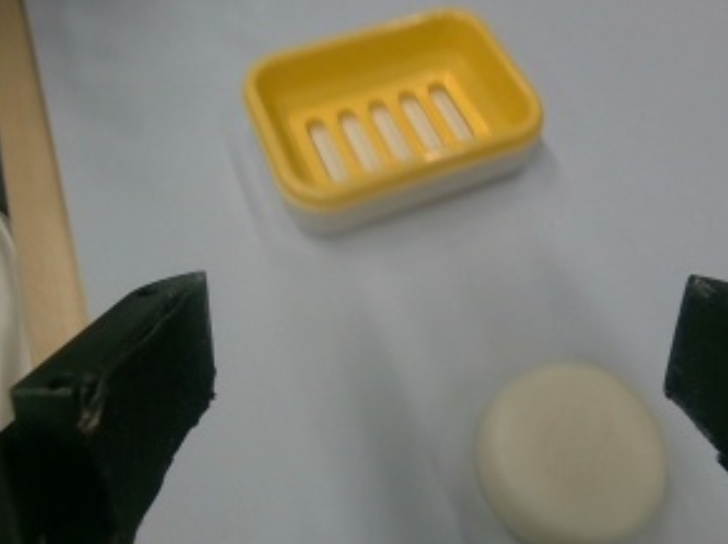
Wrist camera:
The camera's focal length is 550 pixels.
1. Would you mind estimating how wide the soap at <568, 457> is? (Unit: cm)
6.6
